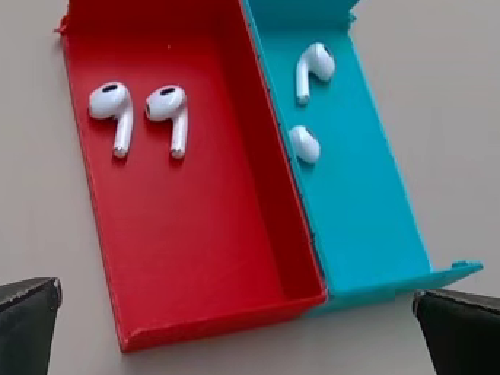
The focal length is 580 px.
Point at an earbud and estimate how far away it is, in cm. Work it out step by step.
Pixel: (317, 60)
Opposite edges: (296, 86), (329, 53)
Size in pixels = sqrt((329 - 296)^2 + (86 - 53)^2) = 47 px
Actual size: about 2.2 cm
Depth = focal length * actual size / size in pixels = 580 * 2.2 / 47 = 27.1 cm
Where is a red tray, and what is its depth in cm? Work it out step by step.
Pixel: (203, 235)
Opposite edges: (86, 166), (278, 129)
Size in pixels = sqrt((278 - 86)^2 + (166 - 129)^2) = 196 px
Actual size: about 8.0 cm
Depth = focal length * actual size / size in pixels = 580 * 8.0 / 196 = 23.7 cm
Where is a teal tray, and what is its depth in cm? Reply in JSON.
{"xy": [372, 251], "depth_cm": 25.4}
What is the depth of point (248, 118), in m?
0.25
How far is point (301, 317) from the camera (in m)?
0.23
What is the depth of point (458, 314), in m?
0.09
